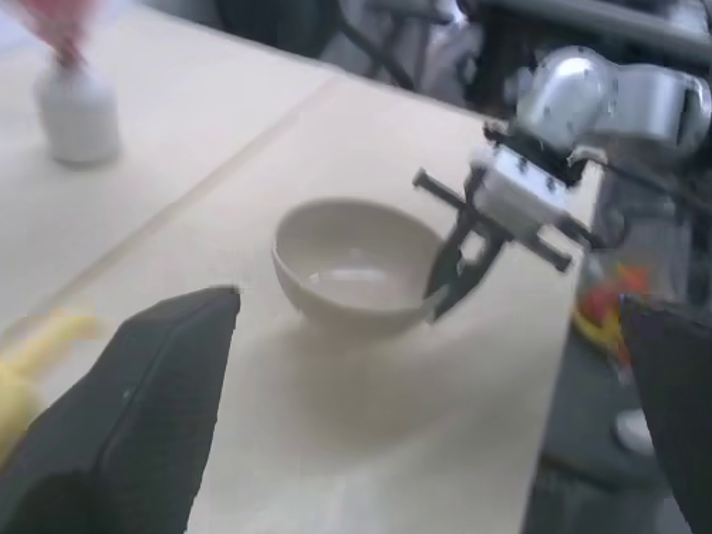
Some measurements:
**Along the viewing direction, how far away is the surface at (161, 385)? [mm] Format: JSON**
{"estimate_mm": 69}

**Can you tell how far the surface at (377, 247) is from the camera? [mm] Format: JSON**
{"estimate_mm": 453}

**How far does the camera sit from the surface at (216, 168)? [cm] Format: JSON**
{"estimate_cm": 60.1}

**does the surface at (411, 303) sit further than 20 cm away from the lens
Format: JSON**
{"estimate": true}

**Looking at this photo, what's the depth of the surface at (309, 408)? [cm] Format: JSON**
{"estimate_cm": 38.4}

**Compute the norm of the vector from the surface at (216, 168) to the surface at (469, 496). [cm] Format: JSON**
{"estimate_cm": 41.7}

